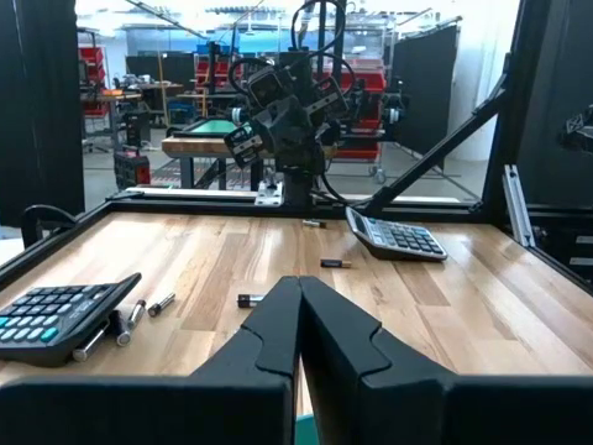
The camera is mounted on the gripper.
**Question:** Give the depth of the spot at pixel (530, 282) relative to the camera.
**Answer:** Depth: 54.4 centimetres.

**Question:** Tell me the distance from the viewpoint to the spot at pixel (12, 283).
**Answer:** About 47.3 centimetres.

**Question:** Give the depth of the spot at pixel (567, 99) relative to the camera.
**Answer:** 285.1 centimetres or so.

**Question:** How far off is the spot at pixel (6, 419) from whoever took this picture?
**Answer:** 3.3 centimetres from the camera.

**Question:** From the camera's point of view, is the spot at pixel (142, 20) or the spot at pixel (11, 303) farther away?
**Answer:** The spot at pixel (142, 20), it's more distant.

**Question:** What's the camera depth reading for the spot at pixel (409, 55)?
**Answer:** Roughly 490.1 centimetres from the viewpoint.

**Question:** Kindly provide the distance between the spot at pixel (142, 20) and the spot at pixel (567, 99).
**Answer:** About 418.7 centimetres.

